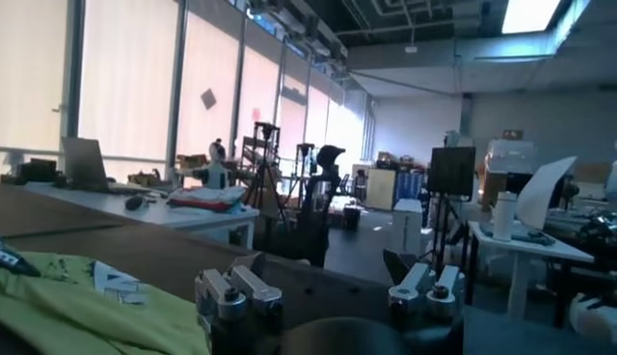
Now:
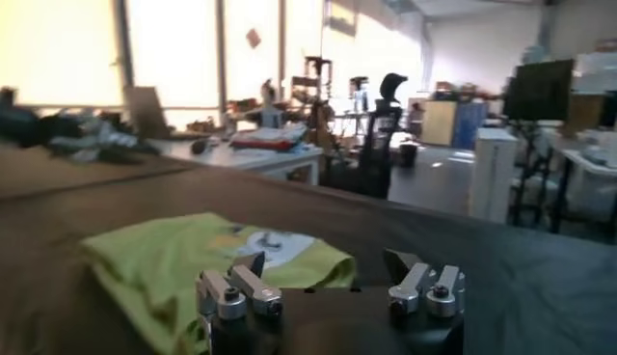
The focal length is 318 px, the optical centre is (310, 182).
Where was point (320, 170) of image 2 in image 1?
[257, 230]
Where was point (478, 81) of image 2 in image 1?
[415, 154]
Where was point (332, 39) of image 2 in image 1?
[285, 106]
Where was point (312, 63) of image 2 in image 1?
[261, 128]
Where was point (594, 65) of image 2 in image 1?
[501, 149]
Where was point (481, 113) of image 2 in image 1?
[417, 182]
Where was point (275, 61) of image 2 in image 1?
[228, 122]
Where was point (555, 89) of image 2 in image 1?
[463, 169]
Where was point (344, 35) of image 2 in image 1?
[296, 103]
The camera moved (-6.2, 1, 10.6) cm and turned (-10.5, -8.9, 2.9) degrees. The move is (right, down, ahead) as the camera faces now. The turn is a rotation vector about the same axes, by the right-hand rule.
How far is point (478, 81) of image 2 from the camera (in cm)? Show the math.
Same point in image 1: (415, 154)
Lens distortion: small
Without the rotation = (415, 154) rotated by (10.5, 8.9, -2.9) degrees = (475, 82)
Disparity in x = 475 - 478 = -3 px, too small to triangulate
Depth by eye ~ 685.3 cm
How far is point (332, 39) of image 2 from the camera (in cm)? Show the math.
Same point in image 1: (285, 106)
Lens distortion: small
Without the rotation = (285, 106) rotated by (10.5, 8.9, -2.9) degrees = (329, 41)
Disparity in x = 329 - 332 = -3 px, too small to triangulate
Depth by eye ~ 630.1 cm
